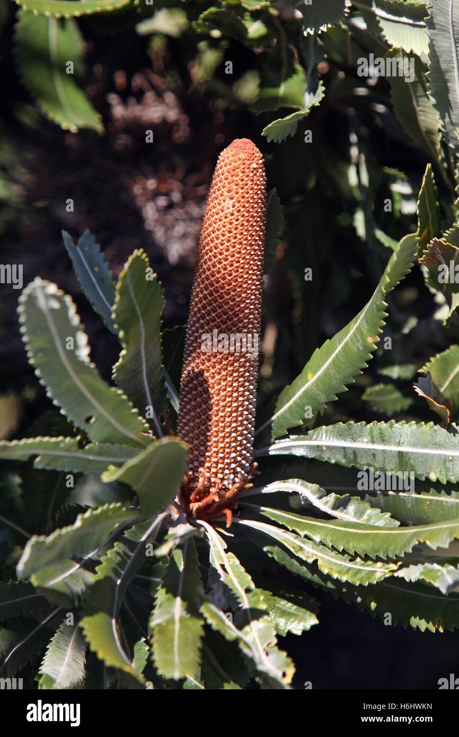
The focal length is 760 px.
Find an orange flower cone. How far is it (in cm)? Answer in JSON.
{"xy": [224, 336], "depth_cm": 28.9}
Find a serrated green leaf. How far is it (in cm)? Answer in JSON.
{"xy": [340, 351], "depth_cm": 29.1}
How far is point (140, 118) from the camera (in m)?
0.36
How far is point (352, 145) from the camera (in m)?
0.37
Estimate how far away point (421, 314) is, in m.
0.38
